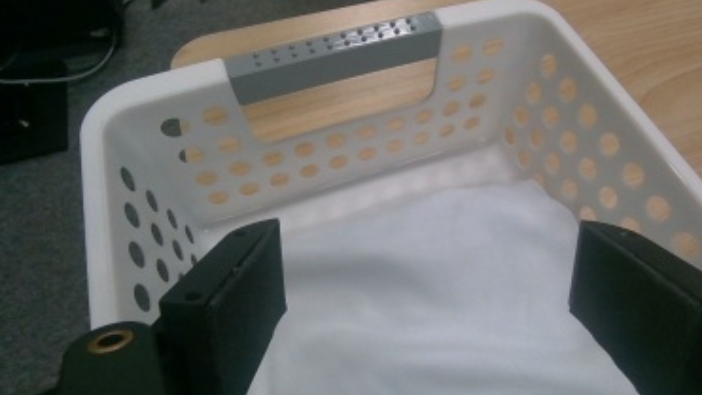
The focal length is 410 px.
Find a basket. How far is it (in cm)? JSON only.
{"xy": [526, 112], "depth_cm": 18.5}
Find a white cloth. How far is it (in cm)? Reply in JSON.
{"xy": [434, 352], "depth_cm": 14.6}
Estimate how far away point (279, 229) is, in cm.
9.7
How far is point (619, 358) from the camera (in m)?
0.082
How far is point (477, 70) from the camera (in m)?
0.176
